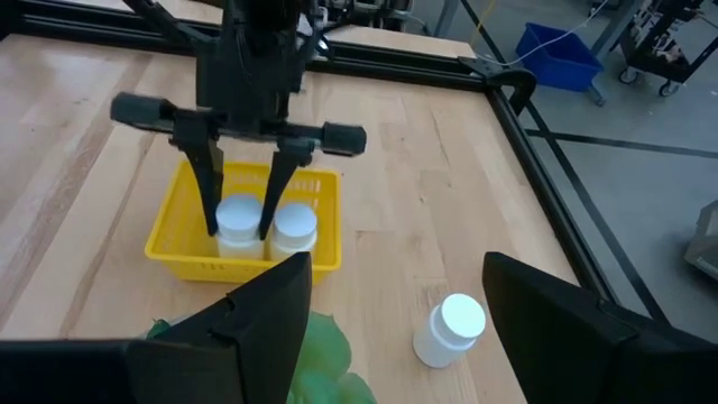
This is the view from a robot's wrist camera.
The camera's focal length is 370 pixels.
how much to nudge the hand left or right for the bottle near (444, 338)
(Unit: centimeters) That's 5.5 centimeters right.
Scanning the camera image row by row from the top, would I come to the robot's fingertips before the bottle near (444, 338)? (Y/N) Y.
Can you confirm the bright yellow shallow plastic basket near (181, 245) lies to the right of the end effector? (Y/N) N
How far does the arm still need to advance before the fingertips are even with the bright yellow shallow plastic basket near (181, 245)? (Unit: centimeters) 19.7 centimeters along the approach axis.
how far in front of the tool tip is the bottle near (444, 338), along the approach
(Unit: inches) Still 5.2 inches.
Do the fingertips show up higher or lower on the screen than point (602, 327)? The fingertips are higher in the image.
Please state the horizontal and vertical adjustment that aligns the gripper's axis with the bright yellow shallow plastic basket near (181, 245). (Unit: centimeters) Move the gripper 17.3 centimeters left and 9.3 centimeters down.
